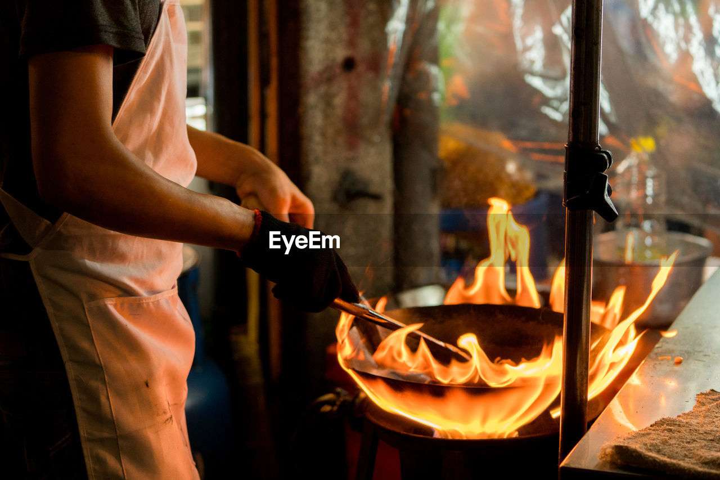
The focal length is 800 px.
Query: Can u tell how long the black clamp on pole is
Report lengths in cm.
Result: 8.7
Query: Between the black work glove seen at (298, 267) and the black clamp on pole seen at (588, 181), how far is it in cm?
Result: 37.6
Query: how far away is the metal spatula seen at (391, 324) from the metal bucket seen at (646, 273)
Report lengths in cm.
Result: 75.1
Query: What's the black work glove's width in cm?
Result: 10.0
Query: What would you say the width of the metal bucket is in cm?
Result: 23.4
